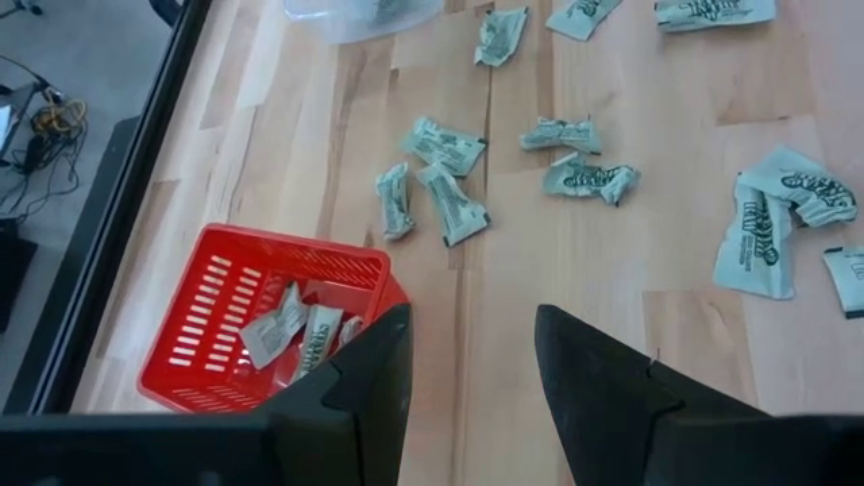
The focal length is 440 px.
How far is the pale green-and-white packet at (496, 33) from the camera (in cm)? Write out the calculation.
Physical size: about 2.9 cm
Opposite edges: (481, 30), (519, 39)
Size in pixels = sqrt((519 - 481)^2 + (39 - 30)^2) = 39 px
Distance from the camera = focal length * physical size / size in pixels = 440 * 2.9 / 39 = 32.7 cm
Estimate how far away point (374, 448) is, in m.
0.067
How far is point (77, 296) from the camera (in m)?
0.390
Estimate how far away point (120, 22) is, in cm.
258.3
